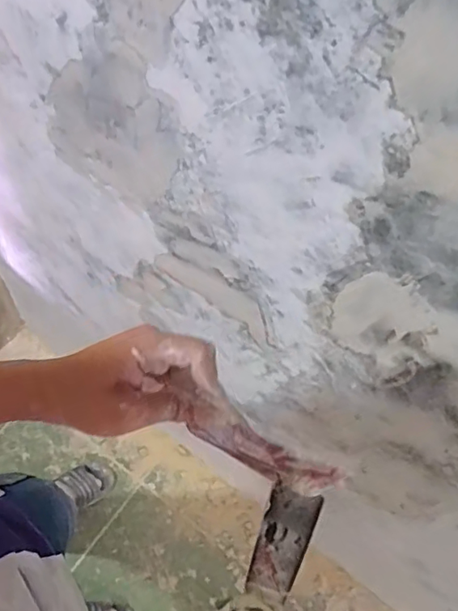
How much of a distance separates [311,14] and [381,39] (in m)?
0.051

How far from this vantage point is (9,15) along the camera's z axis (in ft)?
1.880

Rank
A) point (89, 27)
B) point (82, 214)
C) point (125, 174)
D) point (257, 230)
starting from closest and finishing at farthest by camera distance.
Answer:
point (89, 27) < point (257, 230) < point (125, 174) < point (82, 214)

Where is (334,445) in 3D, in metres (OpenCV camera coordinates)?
(0.163, 0.229, 0.881)

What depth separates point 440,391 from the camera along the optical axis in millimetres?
622

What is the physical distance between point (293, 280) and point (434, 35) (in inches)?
12.12

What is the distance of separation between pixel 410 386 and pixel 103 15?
0.498m

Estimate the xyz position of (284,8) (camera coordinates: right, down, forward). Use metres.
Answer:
(0.034, -0.203, 0.409)

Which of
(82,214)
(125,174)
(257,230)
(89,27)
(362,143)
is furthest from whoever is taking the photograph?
(82,214)

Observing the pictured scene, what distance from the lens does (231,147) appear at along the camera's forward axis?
536mm

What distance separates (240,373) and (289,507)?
51.3cm

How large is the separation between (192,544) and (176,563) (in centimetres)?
6.3

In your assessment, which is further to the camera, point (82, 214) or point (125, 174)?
point (82, 214)

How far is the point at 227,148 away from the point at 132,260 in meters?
0.333

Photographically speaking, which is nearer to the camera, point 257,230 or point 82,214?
point 257,230

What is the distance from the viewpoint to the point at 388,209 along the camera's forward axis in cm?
48.8

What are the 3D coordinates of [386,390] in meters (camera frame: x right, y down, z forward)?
(0.186, 0.108, 0.687)

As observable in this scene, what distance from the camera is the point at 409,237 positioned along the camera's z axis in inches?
19.48

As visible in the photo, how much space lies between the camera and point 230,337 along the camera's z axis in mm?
828

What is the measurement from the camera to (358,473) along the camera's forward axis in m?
0.897

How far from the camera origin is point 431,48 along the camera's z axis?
1.236ft

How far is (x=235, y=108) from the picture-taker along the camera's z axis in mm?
499

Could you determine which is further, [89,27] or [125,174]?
[125,174]
